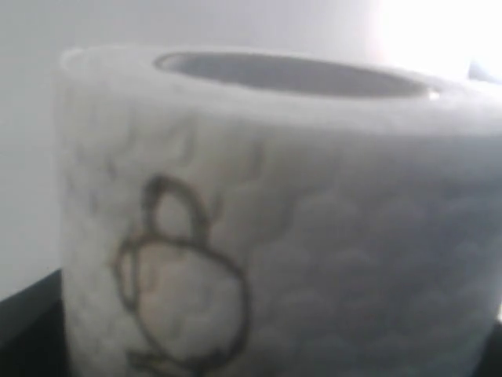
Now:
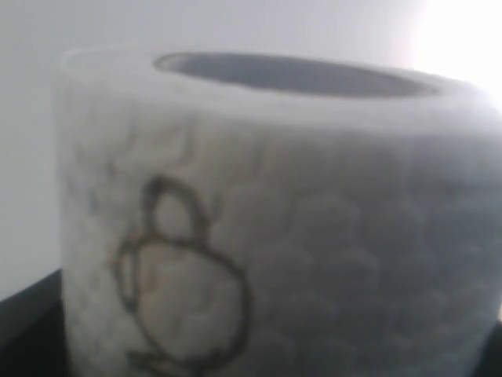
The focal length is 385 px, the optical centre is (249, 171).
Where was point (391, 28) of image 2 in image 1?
out of view
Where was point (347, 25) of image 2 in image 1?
out of view
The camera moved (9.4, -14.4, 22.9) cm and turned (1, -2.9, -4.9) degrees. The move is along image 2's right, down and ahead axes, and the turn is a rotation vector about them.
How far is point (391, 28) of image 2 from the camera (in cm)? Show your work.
In image 1: out of view, so can't triangulate
Estimated depth ≈ 65.9 cm
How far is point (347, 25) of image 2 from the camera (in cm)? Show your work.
In image 1: out of view, so can't triangulate
Estimated depth ≈ 59.2 cm
